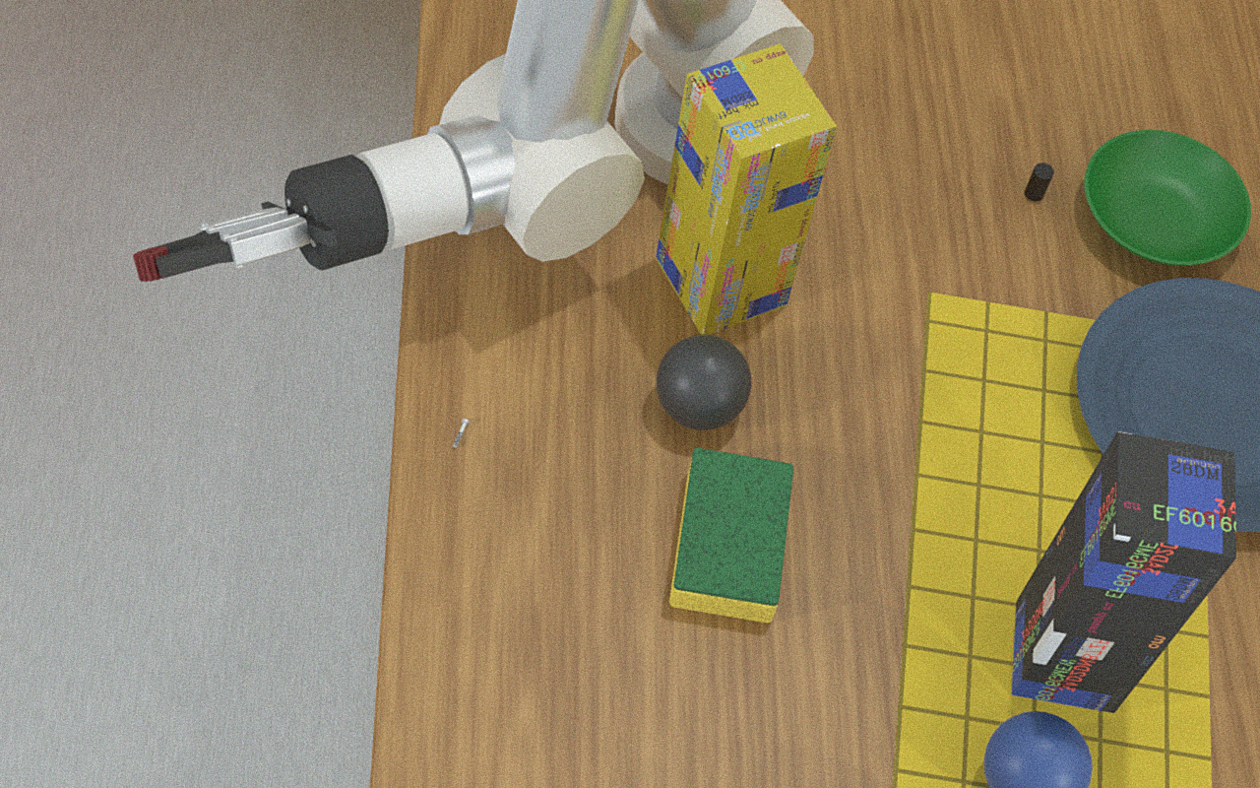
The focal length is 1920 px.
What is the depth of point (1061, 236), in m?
1.474
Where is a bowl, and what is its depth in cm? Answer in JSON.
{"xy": [1167, 197], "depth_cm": 149.9}
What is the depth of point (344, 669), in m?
2.063
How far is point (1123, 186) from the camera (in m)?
1.500
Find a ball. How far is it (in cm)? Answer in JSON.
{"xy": [703, 382], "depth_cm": 130.2}
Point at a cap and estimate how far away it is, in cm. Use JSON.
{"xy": [1039, 181], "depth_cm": 147.0}
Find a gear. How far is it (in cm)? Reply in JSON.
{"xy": [149, 263], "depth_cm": 120.6}
